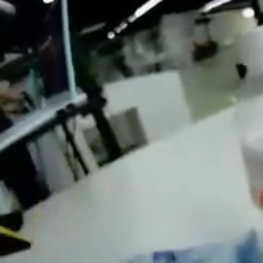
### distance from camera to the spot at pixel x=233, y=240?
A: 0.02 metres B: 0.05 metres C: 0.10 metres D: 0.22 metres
D

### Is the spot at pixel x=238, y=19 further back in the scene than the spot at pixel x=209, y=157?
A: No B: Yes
B

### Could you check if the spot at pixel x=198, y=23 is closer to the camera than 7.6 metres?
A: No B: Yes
B

